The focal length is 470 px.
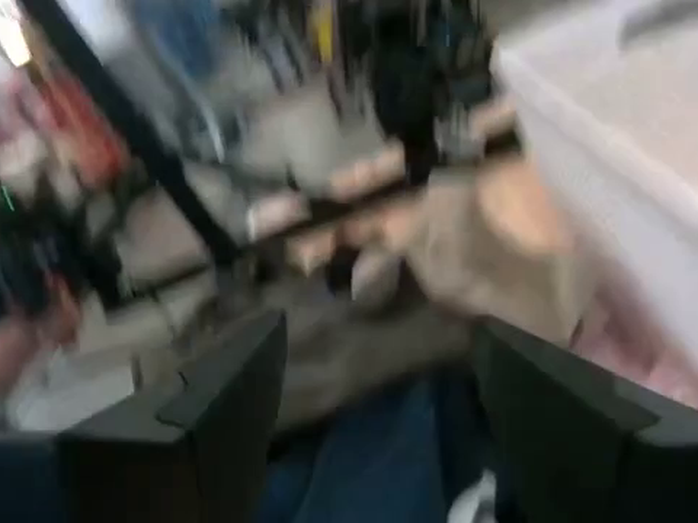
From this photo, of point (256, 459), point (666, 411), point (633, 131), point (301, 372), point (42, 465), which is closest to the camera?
point (42, 465)

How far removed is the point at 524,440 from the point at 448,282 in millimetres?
230

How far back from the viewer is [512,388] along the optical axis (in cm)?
8.8

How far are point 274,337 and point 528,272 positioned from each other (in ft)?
0.90

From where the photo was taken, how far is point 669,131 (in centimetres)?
43.5

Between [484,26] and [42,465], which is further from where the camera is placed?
[484,26]

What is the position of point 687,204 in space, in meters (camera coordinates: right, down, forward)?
(0.145, -0.025, 0.206)

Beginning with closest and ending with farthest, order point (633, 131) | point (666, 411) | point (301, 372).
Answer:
1. point (666, 411)
2. point (301, 372)
3. point (633, 131)

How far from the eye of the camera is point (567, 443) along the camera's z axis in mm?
71

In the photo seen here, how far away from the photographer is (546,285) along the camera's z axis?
0.32m

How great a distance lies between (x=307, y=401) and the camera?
25.7 centimetres

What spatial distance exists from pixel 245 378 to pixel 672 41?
1.565ft

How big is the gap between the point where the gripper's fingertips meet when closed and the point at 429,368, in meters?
0.16

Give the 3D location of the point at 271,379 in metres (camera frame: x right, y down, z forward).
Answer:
(-0.015, 0.023, 0.090)

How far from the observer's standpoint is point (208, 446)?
6.1 cm

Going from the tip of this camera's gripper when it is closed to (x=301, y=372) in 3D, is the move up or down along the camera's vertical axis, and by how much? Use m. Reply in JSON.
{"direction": "down", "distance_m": 0.045}

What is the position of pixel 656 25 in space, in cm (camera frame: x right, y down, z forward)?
(25.3, -19.4, 39.3)

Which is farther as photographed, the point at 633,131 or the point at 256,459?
the point at 633,131

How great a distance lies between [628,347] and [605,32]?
0.876ft

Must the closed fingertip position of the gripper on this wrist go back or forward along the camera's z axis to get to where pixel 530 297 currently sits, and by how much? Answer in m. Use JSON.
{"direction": "forward", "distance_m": 0.202}

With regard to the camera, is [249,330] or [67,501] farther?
[249,330]

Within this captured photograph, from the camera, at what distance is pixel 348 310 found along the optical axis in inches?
12.03

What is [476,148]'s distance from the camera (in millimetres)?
715

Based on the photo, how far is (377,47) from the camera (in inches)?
19.28

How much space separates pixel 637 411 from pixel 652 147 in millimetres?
469

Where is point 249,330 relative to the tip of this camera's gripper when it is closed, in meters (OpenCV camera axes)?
(-0.026, -0.006, -0.021)

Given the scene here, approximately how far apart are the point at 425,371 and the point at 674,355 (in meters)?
0.15
